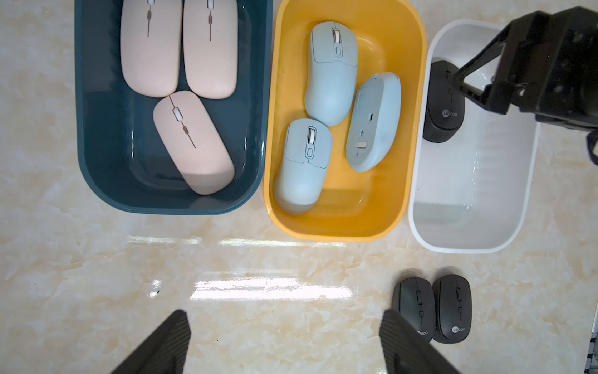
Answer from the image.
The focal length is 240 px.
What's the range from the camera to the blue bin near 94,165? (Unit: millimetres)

213

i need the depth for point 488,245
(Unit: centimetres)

31.5

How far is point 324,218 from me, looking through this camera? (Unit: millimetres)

314

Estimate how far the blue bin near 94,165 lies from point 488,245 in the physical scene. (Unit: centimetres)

44.8

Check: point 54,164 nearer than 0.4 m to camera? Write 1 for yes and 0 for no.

1

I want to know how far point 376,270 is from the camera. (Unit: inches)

13.8

